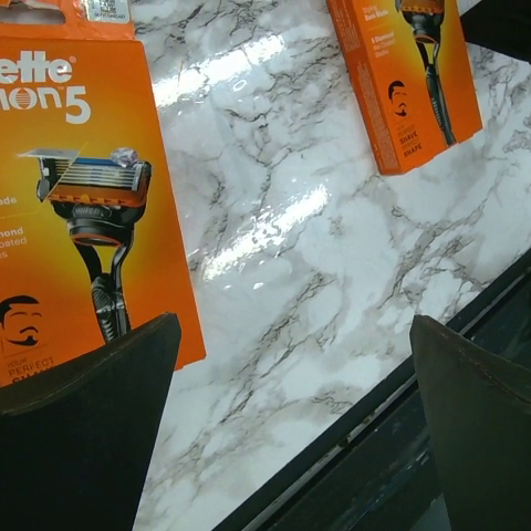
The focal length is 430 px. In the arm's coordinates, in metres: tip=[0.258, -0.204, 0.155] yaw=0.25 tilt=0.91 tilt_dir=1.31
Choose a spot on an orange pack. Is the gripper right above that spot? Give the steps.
Orange pack: pixel (404, 50)
Where the gripper would land: (192, 284)
Gap right in the image ≈ 0.156 m
Gap up in the image ≈ 0.156 m
Image right, in the arm's axes = (cos(yaw), sin(yaw)) = (cos(0.25), sin(0.25)) = (0.969, 0.247)
Image up, in the arm's axes = (-sin(yaw), cos(yaw)) = (-0.247, 0.969)
Move = gap right × image right + gap up × image up = 0.156 × (0.969, 0.247) + 0.156 × (-0.247, 0.969) = (0.113, 0.190) m
Goal = tip + move = (0.258, -0.204) + (0.113, 0.190) = (0.371, -0.014) m
Length of the move = √(0.113² + 0.190²) = 0.221 m
Lined up (within 0.02 m)? 0.221 ≥ 0.02, so no
